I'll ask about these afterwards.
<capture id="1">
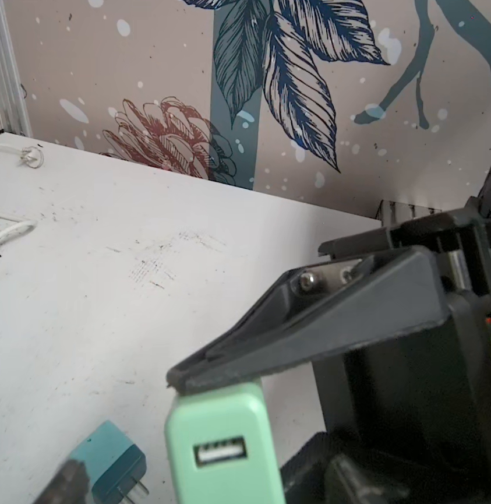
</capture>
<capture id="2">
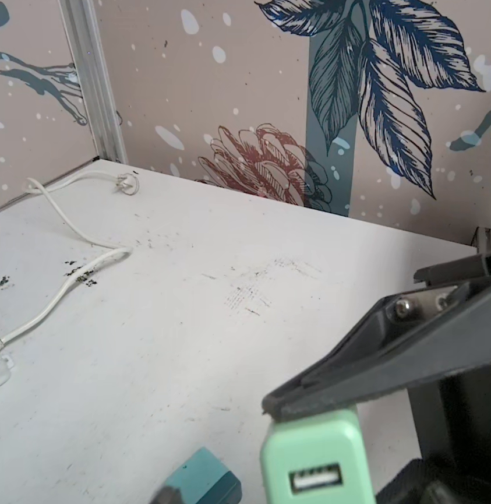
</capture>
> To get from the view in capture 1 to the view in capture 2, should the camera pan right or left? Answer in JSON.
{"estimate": "left"}
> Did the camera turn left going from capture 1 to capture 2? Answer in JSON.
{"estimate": "yes"}
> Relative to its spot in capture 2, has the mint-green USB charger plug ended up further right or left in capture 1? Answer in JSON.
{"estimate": "left"}
